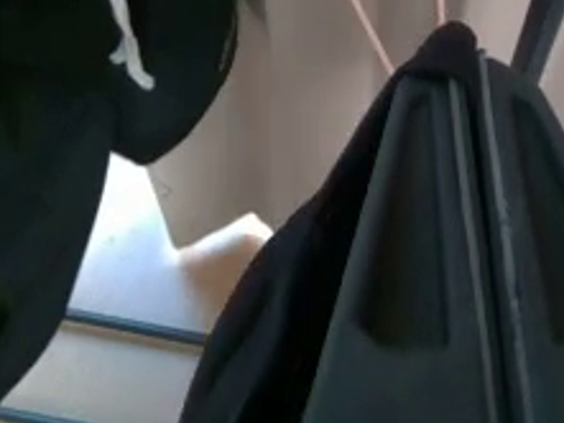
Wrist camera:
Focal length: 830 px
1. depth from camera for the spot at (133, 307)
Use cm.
135.0 centimeters
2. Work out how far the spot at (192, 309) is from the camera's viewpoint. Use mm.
1345 millimeters
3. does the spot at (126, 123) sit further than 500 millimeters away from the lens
Yes
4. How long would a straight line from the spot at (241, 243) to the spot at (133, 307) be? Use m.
0.194 meters
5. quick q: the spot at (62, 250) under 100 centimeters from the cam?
Yes
